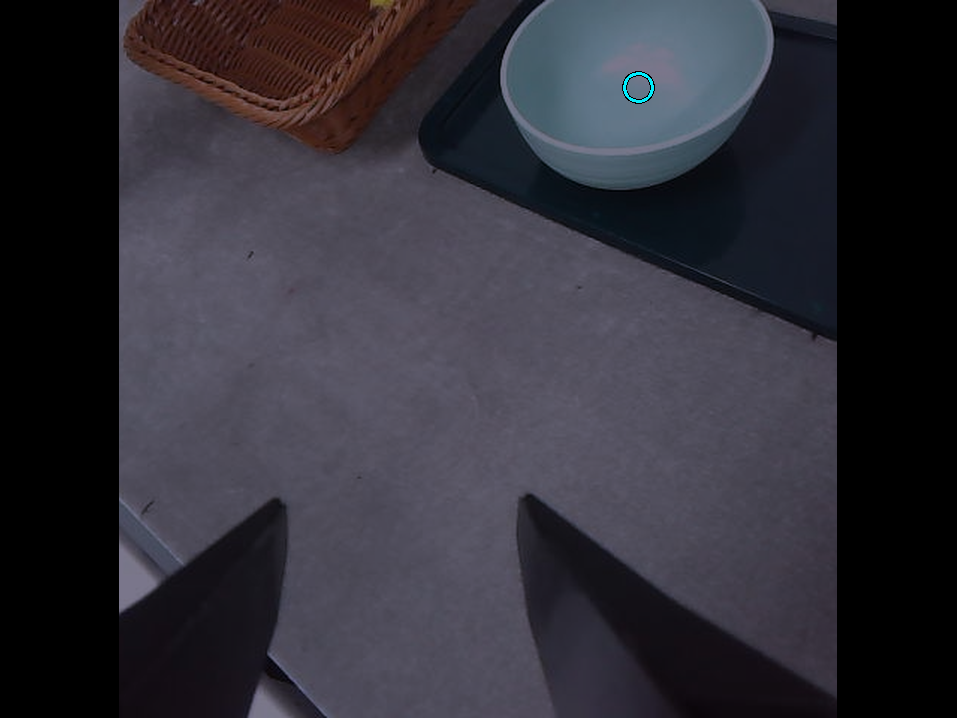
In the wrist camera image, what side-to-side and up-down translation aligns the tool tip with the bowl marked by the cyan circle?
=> right: 12.9 cm, up: 7.5 cm
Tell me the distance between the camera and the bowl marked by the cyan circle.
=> 36.5 cm
